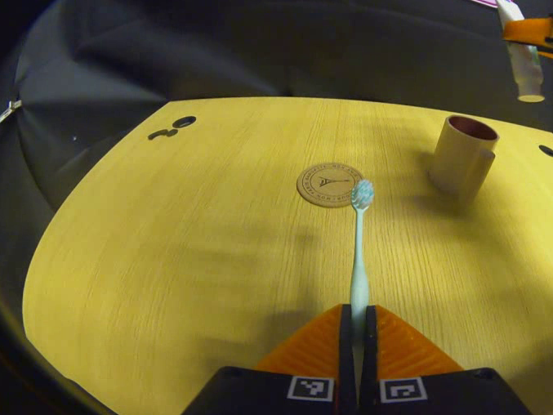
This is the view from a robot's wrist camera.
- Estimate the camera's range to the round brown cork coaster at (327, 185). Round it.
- 34 cm
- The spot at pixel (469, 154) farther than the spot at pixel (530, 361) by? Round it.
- 13 cm
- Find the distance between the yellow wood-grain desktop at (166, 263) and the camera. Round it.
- 27 cm
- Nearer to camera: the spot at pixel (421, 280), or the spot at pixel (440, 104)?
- The spot at pixel (421, 280)
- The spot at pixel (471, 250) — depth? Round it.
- 23 cm
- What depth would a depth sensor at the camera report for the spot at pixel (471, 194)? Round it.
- 28 cm
